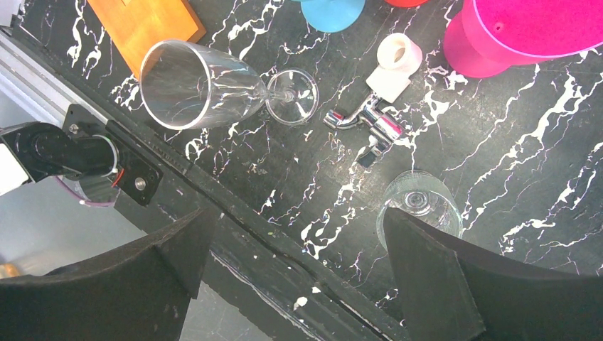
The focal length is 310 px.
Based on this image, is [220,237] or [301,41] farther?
[220,237]

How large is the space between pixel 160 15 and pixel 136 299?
1.364ft

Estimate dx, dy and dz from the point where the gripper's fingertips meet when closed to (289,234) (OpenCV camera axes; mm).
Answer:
(-15, 63, 270)

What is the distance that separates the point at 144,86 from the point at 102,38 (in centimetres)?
35.5

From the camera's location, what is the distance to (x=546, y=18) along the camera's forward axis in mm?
207

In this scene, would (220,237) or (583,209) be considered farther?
(220,237)

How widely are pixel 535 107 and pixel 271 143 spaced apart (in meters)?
0.29

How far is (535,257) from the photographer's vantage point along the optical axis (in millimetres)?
332

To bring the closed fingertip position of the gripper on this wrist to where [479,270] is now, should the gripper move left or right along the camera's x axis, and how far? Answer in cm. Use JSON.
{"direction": "right", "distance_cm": 4.3}

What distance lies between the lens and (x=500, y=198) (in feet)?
1.09

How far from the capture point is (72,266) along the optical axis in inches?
3.02

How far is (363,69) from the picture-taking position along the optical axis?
13.74 inches

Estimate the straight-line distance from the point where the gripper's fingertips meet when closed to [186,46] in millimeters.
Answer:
120

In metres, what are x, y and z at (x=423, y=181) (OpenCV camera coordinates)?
(0.114, 0.007, 0.288)

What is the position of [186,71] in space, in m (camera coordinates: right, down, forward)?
(-0.082, -0.073, 0.218)

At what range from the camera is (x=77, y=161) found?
40.4 centimetres

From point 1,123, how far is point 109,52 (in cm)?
30.2

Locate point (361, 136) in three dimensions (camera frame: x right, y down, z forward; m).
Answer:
(0.070, -0.044, 0.364)

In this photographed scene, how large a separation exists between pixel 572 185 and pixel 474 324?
334 mm

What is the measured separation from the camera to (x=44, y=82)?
510 millimetres

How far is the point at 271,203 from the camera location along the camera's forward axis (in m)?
0.42

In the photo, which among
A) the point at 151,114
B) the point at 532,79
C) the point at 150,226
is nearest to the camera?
the point at 151,114

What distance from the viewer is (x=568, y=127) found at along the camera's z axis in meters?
0.30

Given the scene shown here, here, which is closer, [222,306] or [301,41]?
[301,41]

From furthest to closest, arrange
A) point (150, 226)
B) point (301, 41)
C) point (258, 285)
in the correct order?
point (150, 226) > point (258, 285) > point (301, 41)

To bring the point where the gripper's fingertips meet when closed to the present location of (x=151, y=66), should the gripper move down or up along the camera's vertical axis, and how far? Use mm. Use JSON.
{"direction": "up", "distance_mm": 87}

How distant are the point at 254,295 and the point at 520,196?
0.36 meters
